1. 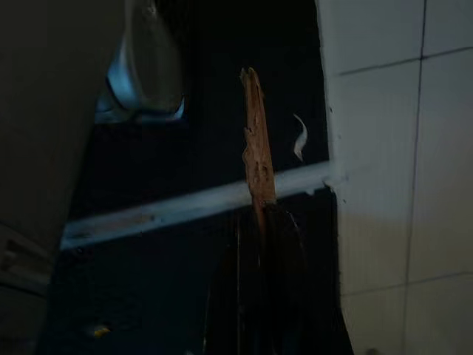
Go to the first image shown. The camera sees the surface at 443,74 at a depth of 514 millimeters.
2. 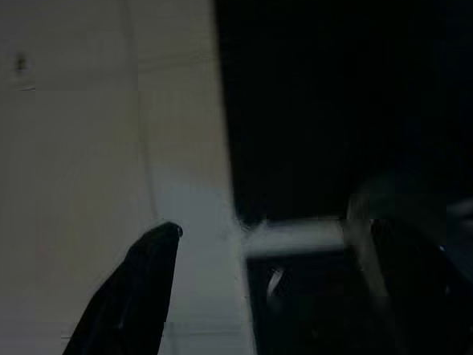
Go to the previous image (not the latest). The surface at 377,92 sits 510 millimeters from the camera.
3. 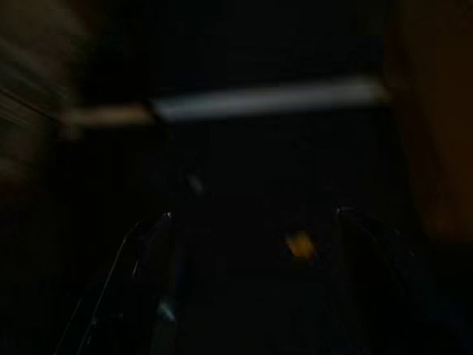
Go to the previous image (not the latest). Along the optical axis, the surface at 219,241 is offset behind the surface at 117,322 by 351 millimeters.
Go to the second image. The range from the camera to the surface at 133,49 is 439 millimeters.
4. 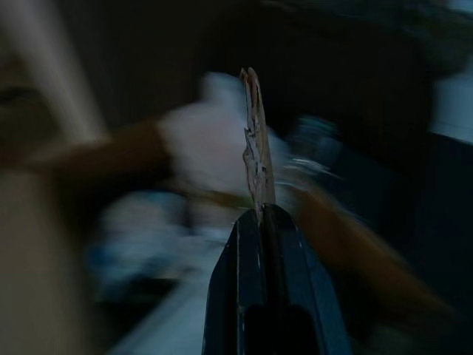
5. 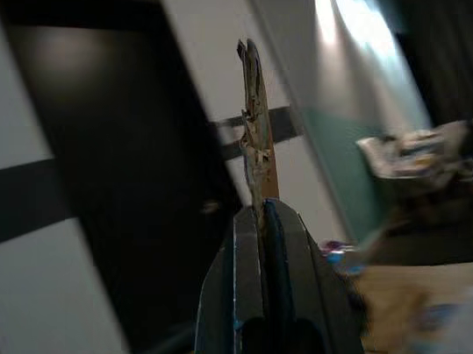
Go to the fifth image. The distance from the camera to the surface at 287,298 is 70 millimeters.
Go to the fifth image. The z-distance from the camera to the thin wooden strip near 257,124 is 115 millimeters.
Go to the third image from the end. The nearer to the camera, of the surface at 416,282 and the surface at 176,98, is the surface at 416,282.
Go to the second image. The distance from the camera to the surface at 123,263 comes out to 80 millimeters.
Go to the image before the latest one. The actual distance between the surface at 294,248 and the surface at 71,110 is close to 1002 millimeters.
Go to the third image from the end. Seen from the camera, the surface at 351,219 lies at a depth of 95 millimeters.
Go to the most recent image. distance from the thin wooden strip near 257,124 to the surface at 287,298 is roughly 61 millimeters
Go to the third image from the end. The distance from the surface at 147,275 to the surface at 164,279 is 14 millimeters.
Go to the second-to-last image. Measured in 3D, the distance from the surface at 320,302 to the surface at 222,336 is 23 millimeters.
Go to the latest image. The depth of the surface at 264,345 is 67 millimeters.
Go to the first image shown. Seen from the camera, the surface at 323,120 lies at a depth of 509 millimeters.
